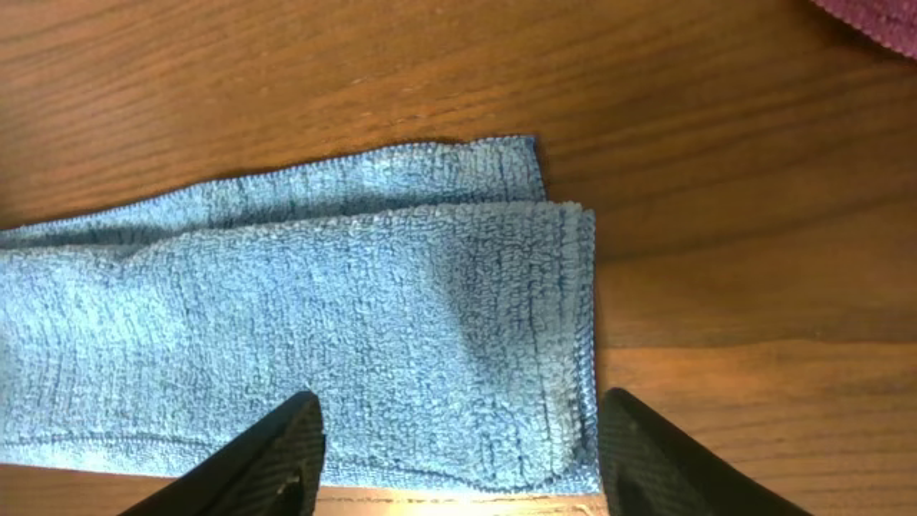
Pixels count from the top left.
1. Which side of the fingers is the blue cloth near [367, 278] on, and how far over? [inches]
left: 1.2
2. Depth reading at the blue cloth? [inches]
6.3
